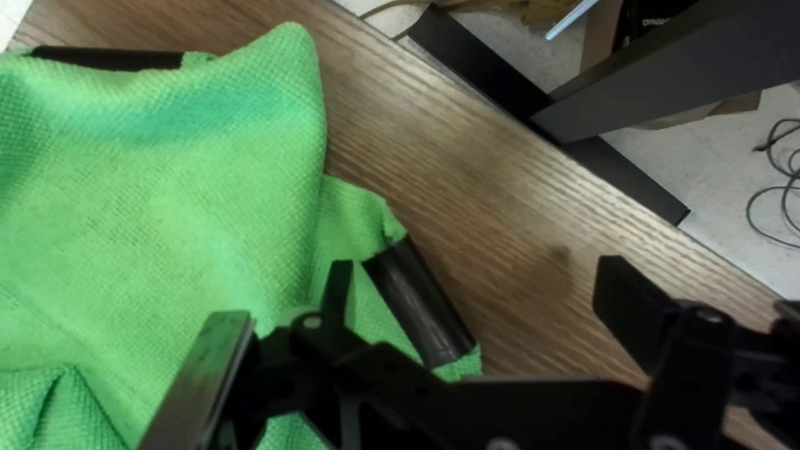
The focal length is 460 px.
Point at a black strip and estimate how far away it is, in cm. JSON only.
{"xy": [415, 297], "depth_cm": 16.0}
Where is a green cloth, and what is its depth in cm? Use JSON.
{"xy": [179, 219], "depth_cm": 15.4}
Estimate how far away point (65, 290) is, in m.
0.157
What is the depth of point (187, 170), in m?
0.153
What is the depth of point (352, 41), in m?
0.168
